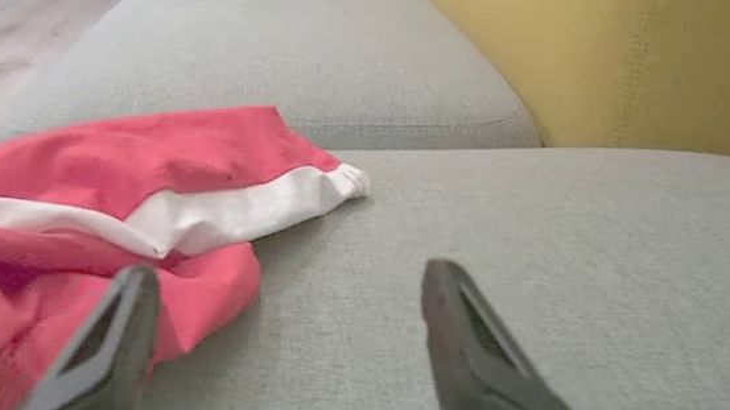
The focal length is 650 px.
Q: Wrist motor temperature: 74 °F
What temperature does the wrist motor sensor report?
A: 74 °F
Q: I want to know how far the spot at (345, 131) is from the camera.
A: 61.8 cm
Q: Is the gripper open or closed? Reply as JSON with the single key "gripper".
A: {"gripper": "open"}
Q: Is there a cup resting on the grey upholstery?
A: No, there isn't.
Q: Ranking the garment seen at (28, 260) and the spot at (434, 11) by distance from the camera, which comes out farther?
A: the spot at (434, 11)
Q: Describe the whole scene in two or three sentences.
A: A crumpled piece of pinkish-red fabric with a white band lies on the left side of a grey upholstered surface that looks like a sofa. A yellow upholstered piece is visible at the top right. Two dark gripper fingers reach in from the bottom of the view.
